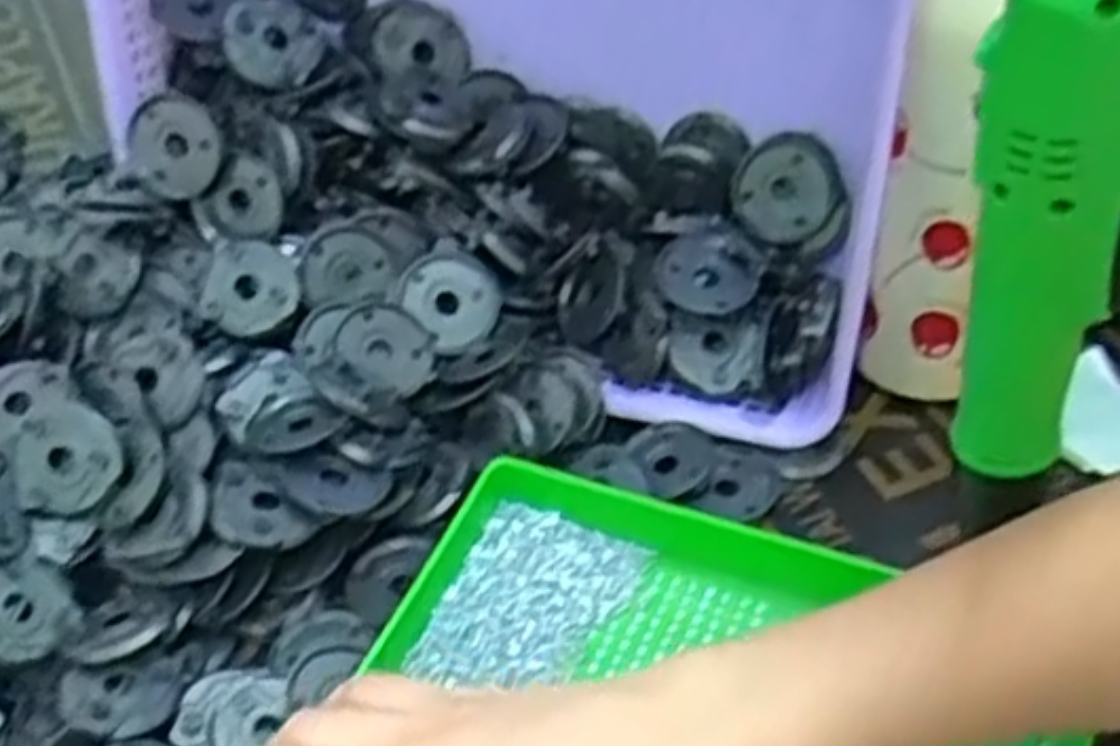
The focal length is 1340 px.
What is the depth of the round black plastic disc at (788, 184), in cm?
59.9
